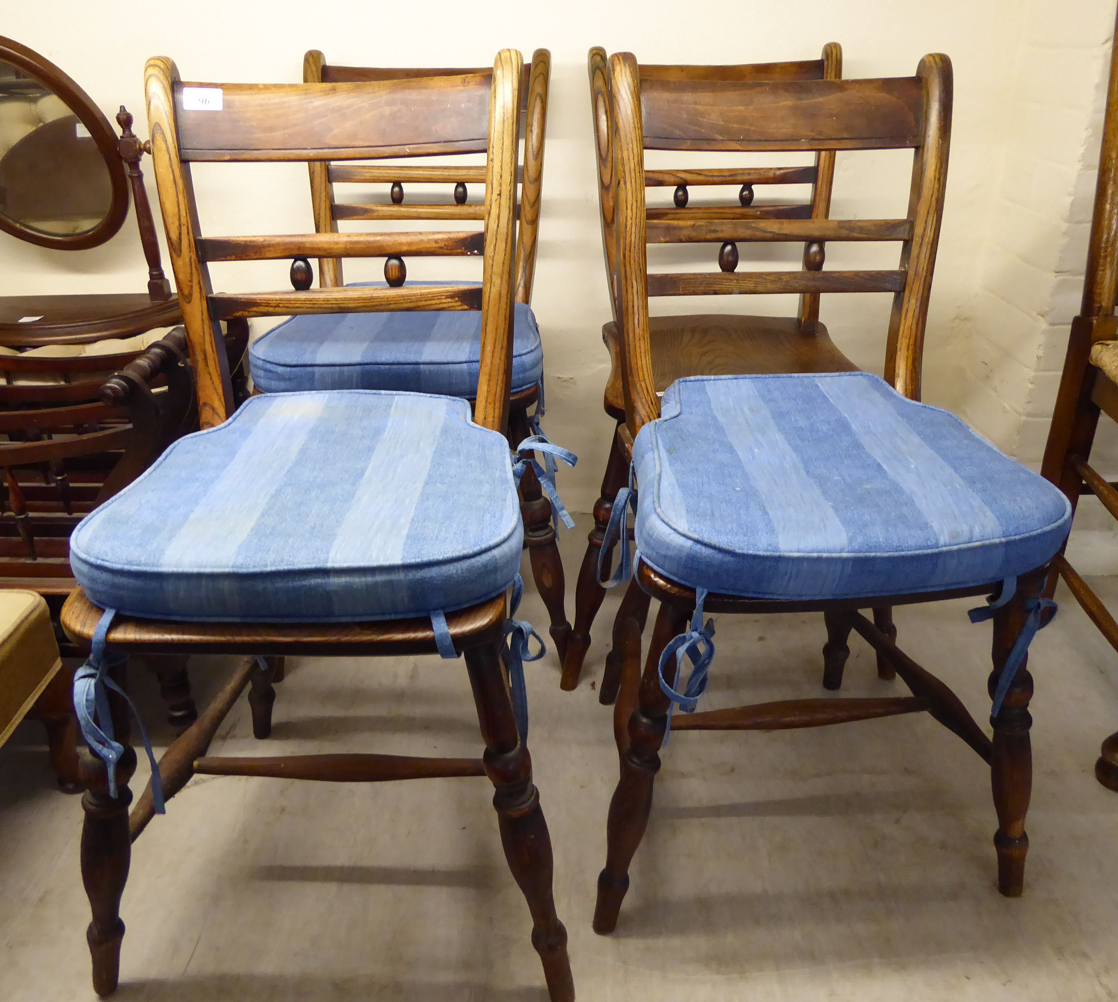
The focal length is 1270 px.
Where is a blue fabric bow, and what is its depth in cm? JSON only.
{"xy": [101, 712], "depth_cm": 118.6}
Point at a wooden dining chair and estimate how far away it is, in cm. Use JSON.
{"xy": [808, 456], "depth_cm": 129.1}
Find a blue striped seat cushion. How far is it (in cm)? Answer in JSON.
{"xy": [312, 514], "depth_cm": 116.7}
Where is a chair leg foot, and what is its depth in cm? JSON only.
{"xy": [519, 817], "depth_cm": 124.8}
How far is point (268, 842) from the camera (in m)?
1.54
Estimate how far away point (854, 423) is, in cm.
136.2
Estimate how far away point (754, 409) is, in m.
1.40
